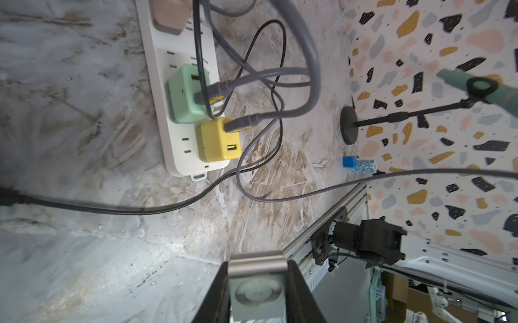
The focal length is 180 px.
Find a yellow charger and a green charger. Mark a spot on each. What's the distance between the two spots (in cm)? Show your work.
Yellow charger: pixel (218, 139), depth ≈ 17.8 cm
Green charger: pixel (187, 97), depth ≈ 15.6 cm
Gap across the image ≈ 3.8 cm
Depth gap = 17.8 − 15.6 = 2.2 cm
Distance = √(gap across the image² + depth gap²) = √(3.8² + 2.2²) = 4.4 cm
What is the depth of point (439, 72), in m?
0.484
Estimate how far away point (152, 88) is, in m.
0.193
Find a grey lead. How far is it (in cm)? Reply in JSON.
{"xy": [315, 61], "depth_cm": 7.4}
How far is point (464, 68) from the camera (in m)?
0.492
